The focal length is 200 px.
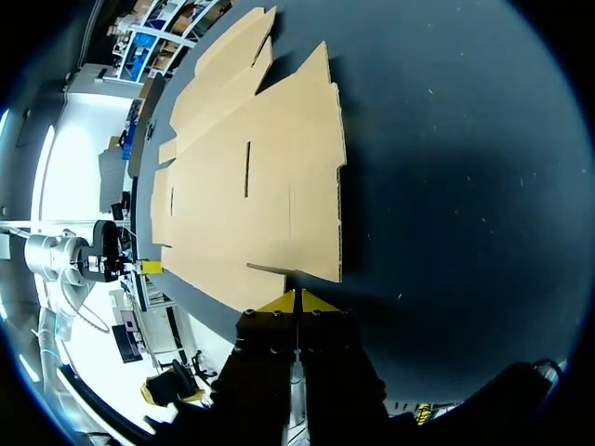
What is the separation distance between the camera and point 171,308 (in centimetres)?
263.2

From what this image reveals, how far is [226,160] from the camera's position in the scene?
0.160 metres

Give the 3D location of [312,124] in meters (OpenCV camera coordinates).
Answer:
(0.008, -0.056, 0.100)

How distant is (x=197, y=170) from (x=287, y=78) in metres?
0.143

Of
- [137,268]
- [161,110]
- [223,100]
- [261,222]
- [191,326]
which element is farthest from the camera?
[191,326]

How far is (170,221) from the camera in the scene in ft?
0.848

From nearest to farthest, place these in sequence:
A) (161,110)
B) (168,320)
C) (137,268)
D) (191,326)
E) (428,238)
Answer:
(428,238) < (137,268) < (161,110) < (191,326) < (168,320)

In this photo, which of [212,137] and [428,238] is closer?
[428,238]

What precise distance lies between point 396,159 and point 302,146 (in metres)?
0.053

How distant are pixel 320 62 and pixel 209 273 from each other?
0.644 ft

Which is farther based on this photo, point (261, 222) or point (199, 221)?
point (199, 221)

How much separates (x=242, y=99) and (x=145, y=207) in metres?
0.485

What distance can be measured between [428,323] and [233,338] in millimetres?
166

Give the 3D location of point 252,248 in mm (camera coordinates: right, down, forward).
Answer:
(-33, 18, 133)

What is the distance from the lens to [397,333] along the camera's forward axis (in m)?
0.077

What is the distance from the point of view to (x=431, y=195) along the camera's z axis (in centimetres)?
7.1

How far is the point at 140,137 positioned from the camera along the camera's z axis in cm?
126.9

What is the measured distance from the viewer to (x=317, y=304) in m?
0.088

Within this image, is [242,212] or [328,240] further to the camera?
[242,212]

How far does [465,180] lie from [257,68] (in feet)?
0.594

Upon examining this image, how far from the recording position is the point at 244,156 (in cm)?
14.4

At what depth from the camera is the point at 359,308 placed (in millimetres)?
90

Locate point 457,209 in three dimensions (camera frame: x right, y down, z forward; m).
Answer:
(0.068, -0.006, 0.063)
